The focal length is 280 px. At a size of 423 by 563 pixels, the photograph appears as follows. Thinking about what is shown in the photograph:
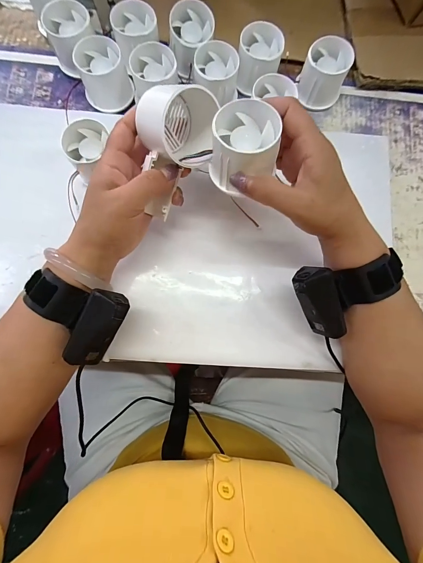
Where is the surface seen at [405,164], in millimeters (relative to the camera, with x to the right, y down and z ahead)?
(245, -147, 352)

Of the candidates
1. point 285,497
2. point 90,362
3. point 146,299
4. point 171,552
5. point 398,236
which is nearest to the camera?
point 171,552

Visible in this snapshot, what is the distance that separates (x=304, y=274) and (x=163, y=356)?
0.168 metres

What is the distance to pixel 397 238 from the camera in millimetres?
338

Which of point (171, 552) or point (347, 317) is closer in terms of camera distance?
point (171, 552)

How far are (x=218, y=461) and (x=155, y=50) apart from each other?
0.425 m

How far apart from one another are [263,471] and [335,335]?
0.136 meters

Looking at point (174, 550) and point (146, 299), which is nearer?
point (174, 550)

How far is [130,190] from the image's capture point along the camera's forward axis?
229 mm

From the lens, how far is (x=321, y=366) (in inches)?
11.96

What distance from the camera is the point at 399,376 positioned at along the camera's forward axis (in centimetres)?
24.8

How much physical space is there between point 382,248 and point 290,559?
0.241 meters

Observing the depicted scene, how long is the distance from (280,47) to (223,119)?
192 millimetres

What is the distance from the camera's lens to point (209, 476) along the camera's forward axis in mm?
224

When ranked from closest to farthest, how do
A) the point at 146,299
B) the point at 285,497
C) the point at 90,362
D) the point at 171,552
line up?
the point at 171,552 → the point at 285,497 → the point at 90,362 → the point at 146,299

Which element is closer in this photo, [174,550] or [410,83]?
[174,550]

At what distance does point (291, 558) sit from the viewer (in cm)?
18.1

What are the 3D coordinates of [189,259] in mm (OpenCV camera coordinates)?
(-25, -26, 329)

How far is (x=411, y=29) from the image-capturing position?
1.207ft

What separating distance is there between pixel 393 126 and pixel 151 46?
31.1 cm

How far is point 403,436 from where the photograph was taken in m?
0.252

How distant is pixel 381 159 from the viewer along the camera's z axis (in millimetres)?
352

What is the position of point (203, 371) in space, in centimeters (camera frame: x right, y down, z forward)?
(-2.0, 23.1, 71.9)
